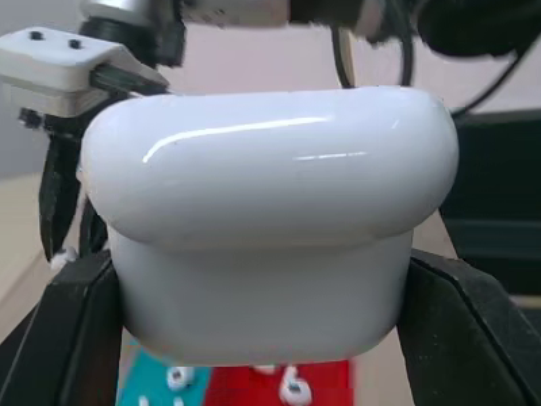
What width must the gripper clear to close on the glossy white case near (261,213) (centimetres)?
5 cm.

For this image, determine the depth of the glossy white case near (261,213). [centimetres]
7 cm.

